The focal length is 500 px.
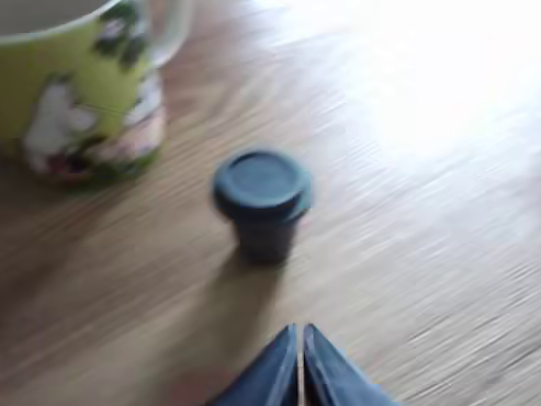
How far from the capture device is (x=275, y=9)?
0.321 m

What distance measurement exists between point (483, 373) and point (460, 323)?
0.063ft

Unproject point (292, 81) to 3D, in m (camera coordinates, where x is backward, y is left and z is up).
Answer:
(-0.274, -0.012, 0.066)

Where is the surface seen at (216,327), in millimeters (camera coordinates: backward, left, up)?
(-181, 20, -46)

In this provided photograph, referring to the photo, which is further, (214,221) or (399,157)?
(399,157)

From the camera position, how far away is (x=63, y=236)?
0.209 m

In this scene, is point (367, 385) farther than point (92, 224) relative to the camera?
No

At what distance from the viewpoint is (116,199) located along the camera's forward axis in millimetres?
221

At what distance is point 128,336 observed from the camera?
179 mm

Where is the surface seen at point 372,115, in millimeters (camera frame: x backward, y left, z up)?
(-255, -52, 44)

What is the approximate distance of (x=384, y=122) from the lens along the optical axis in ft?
0.827

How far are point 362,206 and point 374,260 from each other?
28 millimetres

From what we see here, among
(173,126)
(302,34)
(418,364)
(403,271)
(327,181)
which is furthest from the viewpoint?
(302,34)

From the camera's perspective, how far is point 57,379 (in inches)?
6.67

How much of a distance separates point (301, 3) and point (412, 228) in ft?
0.603

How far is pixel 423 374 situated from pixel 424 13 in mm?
233

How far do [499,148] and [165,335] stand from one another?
175 millimetres

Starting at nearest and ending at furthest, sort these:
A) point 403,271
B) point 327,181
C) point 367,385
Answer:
point 367,385 → point 403,271 → point 327,181

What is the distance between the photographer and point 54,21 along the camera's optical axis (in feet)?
0.772

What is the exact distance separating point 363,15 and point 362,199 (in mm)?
149

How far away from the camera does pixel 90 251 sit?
0.203 metres

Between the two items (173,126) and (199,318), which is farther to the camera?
(173,126)

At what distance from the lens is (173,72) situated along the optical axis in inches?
11.01
